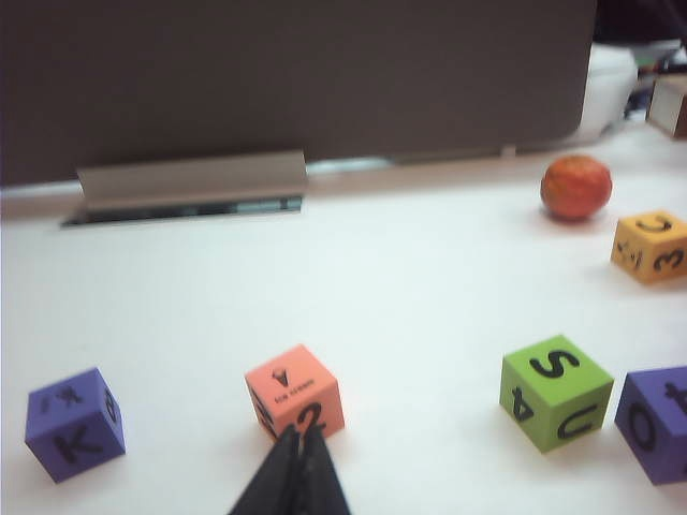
<question>Imagine arms parked at each side of the frame. Which arm, left or right, would need to stretch more to reach the green block @ 554,391?</question>
<answer>left</answer>
<question>If the green block @ 554,391 slides right in the image, does the sideways gap between it and the purple block @ 75,431 get smaller?</question>
<answer>no</answer>
<question>If a vertical line swept across the image from right to left, which would it hit last: the purple block @ 75,431 or the orange-red block @ 292,388?</question>
<answer>the purple block</answer>
